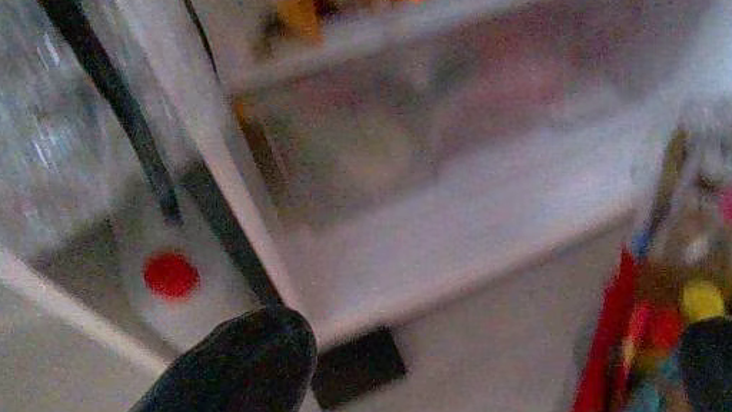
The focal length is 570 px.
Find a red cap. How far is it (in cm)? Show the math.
Location: (170, 276)
Edges: (150, 256), (188, 294)
Size in pixels = sqrt((188 - 150)^2 + (294 - 256)^2) = 54 px
Actual size ≈ 4.6 cm
Depth = focal length * actual size / size in pixels = 570 * 4.6 / 54 = 48.6 cm
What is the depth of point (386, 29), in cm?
46.2
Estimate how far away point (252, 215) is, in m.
0.372
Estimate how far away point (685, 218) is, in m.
0.497
